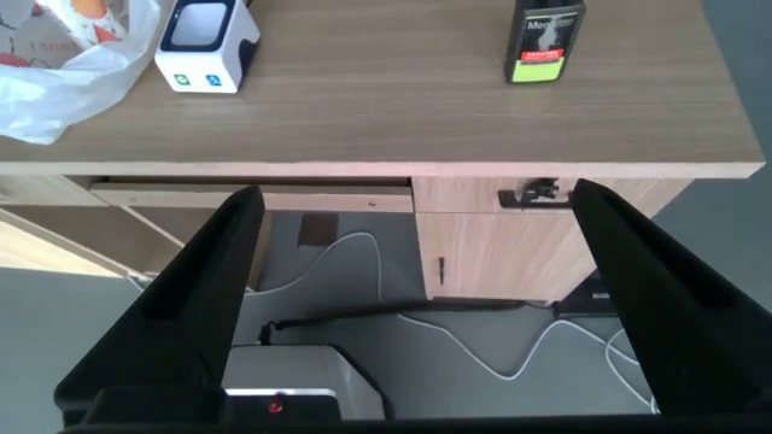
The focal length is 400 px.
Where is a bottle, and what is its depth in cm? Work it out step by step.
Pixel: (548, 18)
Opposite edges: (511, 35), (570, 46)
Size in pixels = √((570 - 511)² + (46 - 35)²) = 60 px
Real size ≈ 6.4 cm
Depth = focal length · real size / size in pixels = 400 · 6.4 / 60 = 42.7 cm
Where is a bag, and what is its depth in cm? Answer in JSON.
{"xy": [105, 30], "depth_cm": 51.0}
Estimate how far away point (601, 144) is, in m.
0.428
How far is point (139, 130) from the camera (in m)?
0.505
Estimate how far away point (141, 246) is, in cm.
105.7
